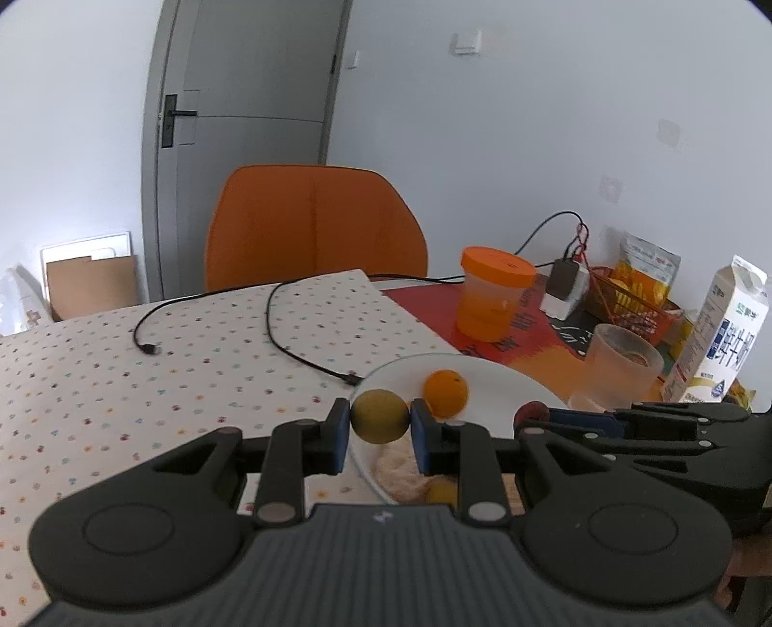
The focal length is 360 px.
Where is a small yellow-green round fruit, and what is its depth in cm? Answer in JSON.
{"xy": [379, 415], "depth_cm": 14.2}
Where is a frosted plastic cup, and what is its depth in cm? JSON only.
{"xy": [620, 371], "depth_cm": 27.4}
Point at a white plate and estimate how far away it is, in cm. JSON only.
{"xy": [502, 380], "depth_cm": 32.6}
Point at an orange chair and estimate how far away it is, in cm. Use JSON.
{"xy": [313, 227], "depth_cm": 70.3}
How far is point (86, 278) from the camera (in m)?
1.09
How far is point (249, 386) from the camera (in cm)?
30.6
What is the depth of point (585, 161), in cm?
65.6
